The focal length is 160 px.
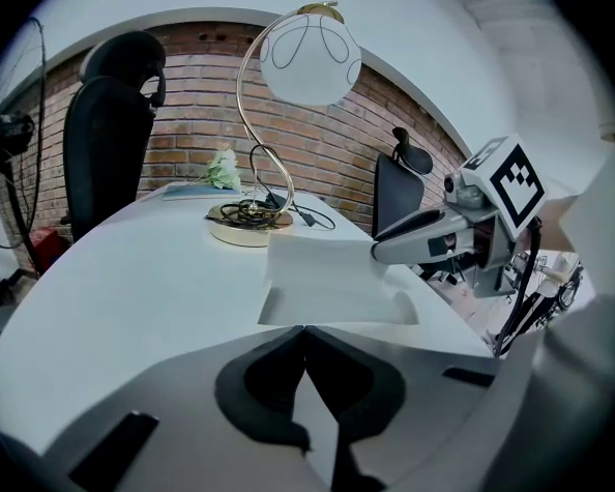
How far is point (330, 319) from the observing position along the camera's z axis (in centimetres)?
14.3

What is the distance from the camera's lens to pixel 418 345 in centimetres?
11.8

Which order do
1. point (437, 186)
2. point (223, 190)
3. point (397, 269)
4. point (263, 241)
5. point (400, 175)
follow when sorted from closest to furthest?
point (263, 241), point (397, 269), point (223, 190), point (400, 175), point (437, 186)

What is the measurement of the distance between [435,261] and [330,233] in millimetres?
229

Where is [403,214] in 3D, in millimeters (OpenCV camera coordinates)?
(488, -161, 717)

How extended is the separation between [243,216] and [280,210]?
5.6 cm

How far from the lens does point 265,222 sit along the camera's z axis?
227mm

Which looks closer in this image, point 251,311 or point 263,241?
point 251,311

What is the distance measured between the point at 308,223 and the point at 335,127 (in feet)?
1.901

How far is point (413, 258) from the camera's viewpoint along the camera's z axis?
12.6 centimetres

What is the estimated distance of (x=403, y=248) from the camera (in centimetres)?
12.8

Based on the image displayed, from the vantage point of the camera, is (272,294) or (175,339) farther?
(272,294)

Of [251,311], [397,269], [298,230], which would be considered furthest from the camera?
[298,230]

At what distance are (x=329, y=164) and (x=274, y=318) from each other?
0.738 meters

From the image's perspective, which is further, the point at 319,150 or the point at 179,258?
the point at 319,150

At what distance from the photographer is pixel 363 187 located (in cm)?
81.6

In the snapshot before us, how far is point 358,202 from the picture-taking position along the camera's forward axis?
85.5cm

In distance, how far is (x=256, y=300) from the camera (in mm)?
139

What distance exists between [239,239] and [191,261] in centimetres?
7.0

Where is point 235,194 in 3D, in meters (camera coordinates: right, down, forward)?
(-0.207, -0.151, 0.414)

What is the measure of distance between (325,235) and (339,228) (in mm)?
77

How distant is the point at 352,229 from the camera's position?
39.3cm

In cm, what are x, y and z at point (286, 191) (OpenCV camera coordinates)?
(-9.5, -24.7, 67.3)
